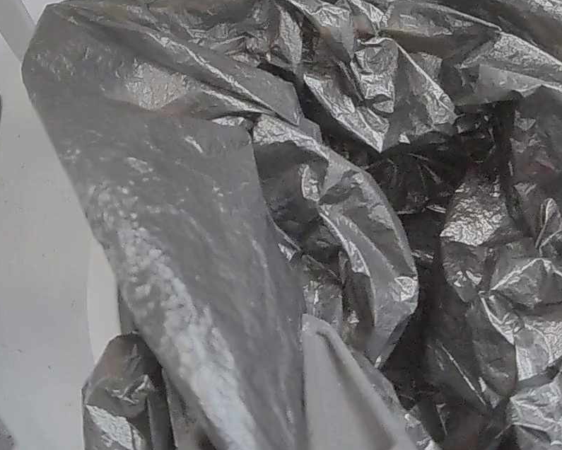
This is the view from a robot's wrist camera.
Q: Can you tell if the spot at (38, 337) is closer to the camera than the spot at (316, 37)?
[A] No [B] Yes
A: A
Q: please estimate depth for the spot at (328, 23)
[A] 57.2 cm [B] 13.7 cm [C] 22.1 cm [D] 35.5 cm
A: B
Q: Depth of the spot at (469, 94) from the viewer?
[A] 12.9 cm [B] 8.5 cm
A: A
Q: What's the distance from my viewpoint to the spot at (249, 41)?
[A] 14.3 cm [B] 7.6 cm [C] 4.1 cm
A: A
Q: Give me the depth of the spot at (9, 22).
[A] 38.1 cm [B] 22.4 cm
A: B
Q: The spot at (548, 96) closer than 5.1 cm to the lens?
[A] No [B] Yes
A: A
